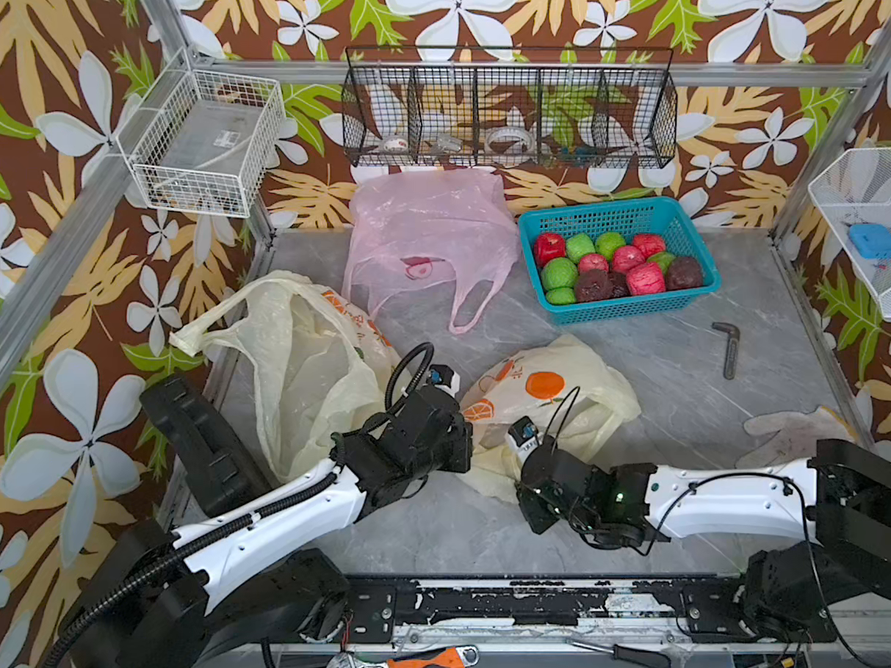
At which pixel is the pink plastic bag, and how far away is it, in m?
(468, 220), 1.096 m
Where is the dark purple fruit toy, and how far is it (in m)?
(595, 284), 0.993 m
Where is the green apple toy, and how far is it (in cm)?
(607, 243), 113.3 cm
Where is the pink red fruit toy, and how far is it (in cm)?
(592, 260), 108.9 cm
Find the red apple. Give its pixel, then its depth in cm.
(547, 245), 111.2 cm
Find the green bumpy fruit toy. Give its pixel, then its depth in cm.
(579, 246), 111.9 cm
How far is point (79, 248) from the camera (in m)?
0.665
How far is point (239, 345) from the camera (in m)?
0.859
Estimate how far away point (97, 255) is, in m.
0.737
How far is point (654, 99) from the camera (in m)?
0.964
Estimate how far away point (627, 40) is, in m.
0.916
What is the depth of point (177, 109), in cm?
87.8
